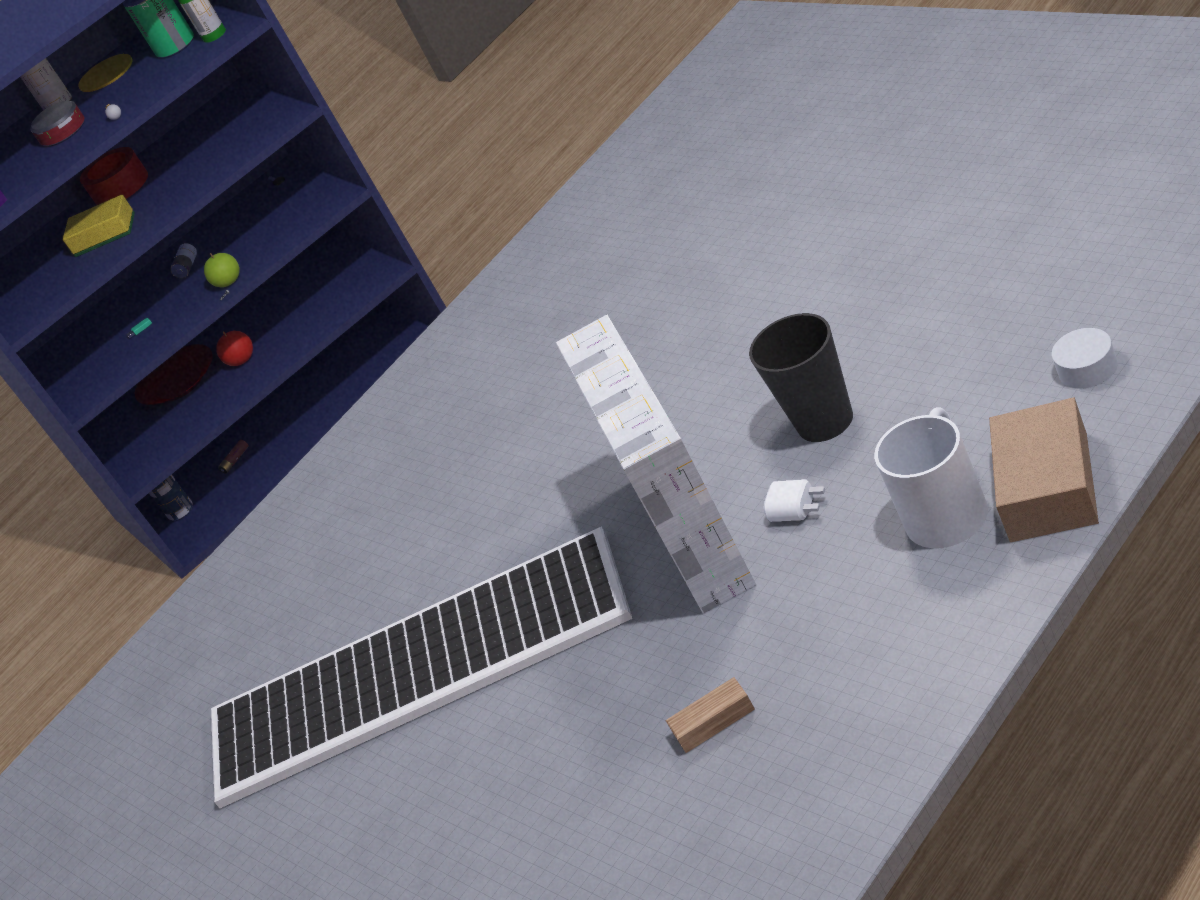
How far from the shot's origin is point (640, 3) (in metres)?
4.318

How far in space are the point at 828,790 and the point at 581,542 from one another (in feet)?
1.382

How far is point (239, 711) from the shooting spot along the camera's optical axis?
1.883 m

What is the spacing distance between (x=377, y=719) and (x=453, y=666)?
3.40 inches

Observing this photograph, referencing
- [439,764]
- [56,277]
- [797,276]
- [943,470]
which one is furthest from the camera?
[56,277]

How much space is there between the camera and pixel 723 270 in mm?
2127

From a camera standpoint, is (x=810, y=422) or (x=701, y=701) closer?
(x=701, y=701)

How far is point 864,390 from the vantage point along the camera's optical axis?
1880 millimetres

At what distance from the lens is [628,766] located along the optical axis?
1645mm

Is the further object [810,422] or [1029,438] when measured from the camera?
[810,422]

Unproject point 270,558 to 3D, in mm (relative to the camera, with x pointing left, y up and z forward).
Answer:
(358, -118, 2078)

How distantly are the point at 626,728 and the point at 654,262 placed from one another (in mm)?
692

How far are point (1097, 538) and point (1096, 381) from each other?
0.194 meters

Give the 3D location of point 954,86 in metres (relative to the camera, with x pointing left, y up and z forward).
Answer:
(-0.410, 0.420, 2.208)

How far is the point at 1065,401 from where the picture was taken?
1.685 meters

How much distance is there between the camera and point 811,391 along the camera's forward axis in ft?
5.906

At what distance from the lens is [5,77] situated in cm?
293.9
